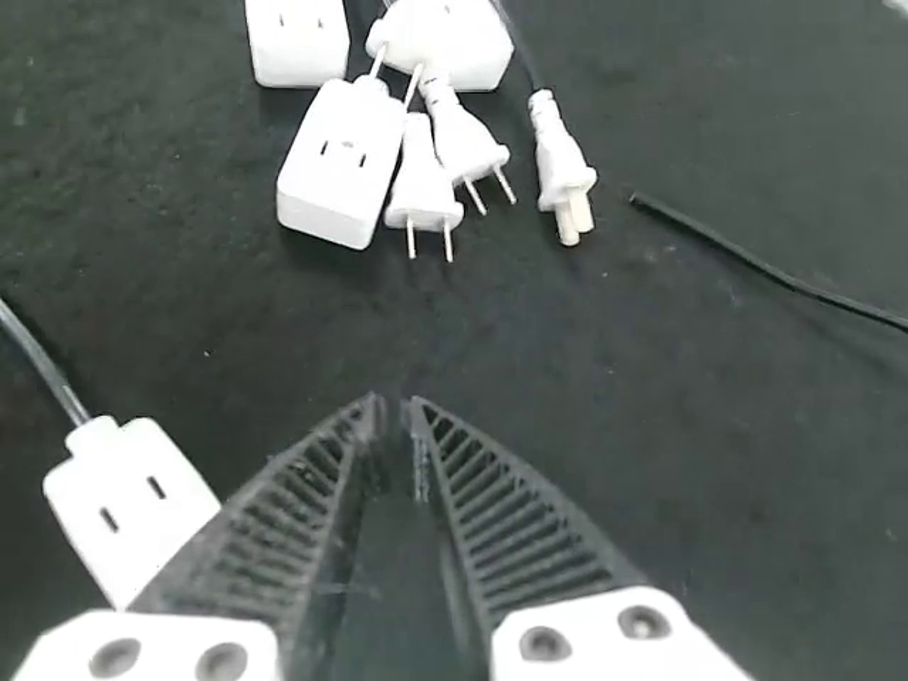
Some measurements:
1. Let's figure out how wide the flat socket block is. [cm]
3.1
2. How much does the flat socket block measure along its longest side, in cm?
5.6
